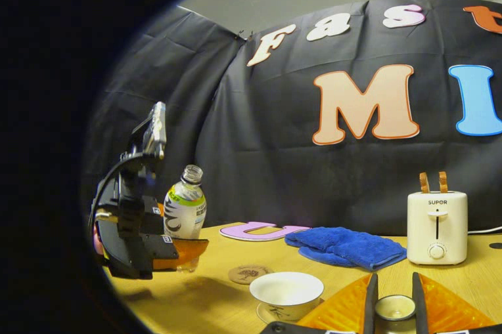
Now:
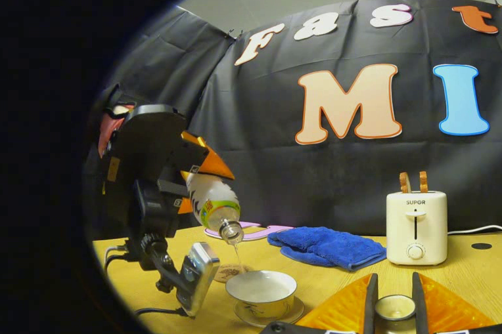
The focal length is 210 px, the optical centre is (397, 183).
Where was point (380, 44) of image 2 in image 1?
[395, 44]
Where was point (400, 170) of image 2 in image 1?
[419, 170]
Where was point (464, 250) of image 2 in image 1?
[482, 250]
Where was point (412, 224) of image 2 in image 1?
[434, 223]
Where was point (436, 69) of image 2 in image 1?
[452, 69]
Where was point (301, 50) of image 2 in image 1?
[315, 51]
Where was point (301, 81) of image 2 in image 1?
[316, 81]
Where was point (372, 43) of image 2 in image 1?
[387, 44]
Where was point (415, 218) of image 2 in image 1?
[437, 218]
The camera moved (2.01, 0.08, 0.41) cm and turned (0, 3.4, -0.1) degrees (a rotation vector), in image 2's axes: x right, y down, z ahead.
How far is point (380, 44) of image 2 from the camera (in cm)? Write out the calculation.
Match in image 1: (395, 44)
Lens distortion: too large to triangulate
Estimated depth ≈ 69.5 cm
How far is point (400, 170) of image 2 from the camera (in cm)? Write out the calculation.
Match in image 1: (419, 170)
Lens distortion: small
Corrected for the turn = (419, 170) rotated by (0, -3.4, 0.1) degrees = (406, 170)
Disparity in x = 406 - 400 = 6 px, too small to triangulate
Estimated depth ≈ 72.5 cm
